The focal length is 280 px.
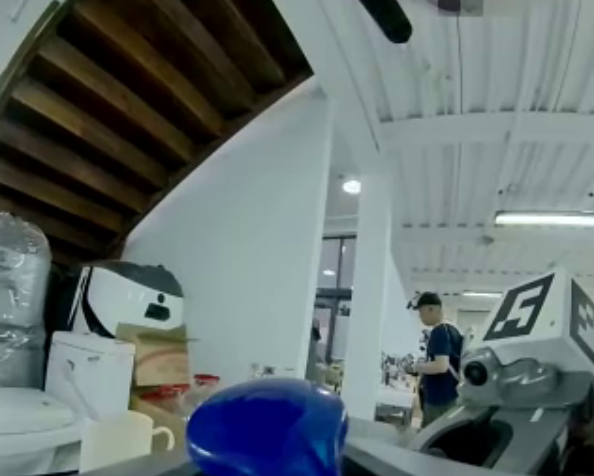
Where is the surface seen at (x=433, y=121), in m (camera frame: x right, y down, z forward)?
(1.040, -0.927, 2.103)

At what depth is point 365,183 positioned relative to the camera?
99.33 inches

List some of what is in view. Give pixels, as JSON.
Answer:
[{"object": "white toilet", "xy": [6, 426]}]

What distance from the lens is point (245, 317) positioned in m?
1.439

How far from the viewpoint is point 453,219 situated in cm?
342.7

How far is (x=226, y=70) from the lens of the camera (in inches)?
64.44

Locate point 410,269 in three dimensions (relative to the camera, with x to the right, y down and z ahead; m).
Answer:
(2.097, 0.537, 5.059)

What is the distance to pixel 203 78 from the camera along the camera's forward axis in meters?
1.650

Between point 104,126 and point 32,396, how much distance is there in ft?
5.162

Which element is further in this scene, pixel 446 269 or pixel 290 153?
pixel 446 269

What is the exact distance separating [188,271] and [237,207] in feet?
1.693

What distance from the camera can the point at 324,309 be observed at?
5715 millimetres

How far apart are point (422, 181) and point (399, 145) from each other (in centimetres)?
83.0

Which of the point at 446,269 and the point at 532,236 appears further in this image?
the point at 446,269

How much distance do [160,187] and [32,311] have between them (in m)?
1.282

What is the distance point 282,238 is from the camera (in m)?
1.551

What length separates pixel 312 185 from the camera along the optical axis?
162.2 centimetres

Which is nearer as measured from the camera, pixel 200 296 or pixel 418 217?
pixel 200 296
